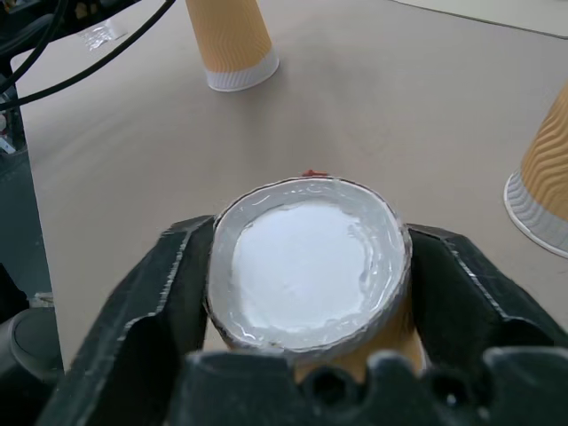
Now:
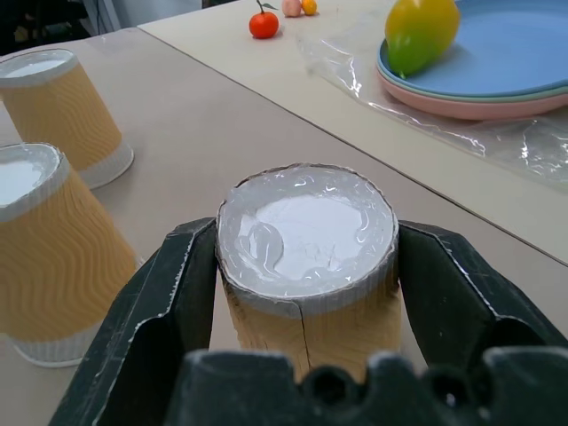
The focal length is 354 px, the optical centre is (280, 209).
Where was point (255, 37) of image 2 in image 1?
out of view
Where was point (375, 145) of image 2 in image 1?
[530, 21]
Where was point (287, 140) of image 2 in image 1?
[434, 32]
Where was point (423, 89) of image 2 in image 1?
out of view
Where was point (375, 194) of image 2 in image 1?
moved
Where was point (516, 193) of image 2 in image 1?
out of view
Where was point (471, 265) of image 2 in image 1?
on the gripper
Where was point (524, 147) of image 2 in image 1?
out of view
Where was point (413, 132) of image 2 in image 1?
out of view
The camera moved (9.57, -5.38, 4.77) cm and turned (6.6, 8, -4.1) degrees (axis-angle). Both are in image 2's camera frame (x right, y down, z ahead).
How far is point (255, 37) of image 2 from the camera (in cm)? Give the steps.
Same point in image 1: out of view, so can't triangulate
Estimated depth: about 52.7 cm
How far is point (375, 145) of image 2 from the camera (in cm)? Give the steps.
Same point in image 1: (530, 21)
Lens distortion: small
Without the rotation = (530, 21) rotated by (-6.6, -8, 4.1) degrees = (462, 97)
Disparity in x = 462 - 375 = 87 px
Pixels from centre = 462 - 280 = 182 px
Depth = (focal length * move right - pixels from centre * move ahead) / disparity = (354 * 9.57 - 182 * 4.77) / 87 = (3387.78 - 868.14) / 87 = 2519.64 / 87 = 29.0 cm
